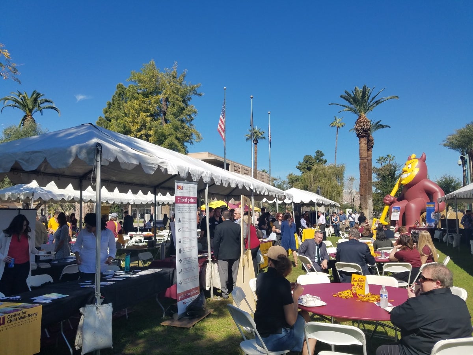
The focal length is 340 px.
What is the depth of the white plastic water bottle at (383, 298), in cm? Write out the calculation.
Opposite edges: (383, 285), (383, 308)
Physical size ≈ 24.1 cm
Size in pixels = 308 − 285 = 23 px
Distance from the camera = focal length × physical size / size in pixels = 340 × 24.1 / 23 = 356.3 cm
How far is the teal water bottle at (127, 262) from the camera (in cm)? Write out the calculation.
Opposite edges: (127, 253), (127, 272)
Physical size ≈ 29.1 cm
Size in pixels = 272 − 253 = 19 px
Distance from the camera = focal length × physical size / size in pixels = 340 × 29.1 / 19 = 520.7 cm
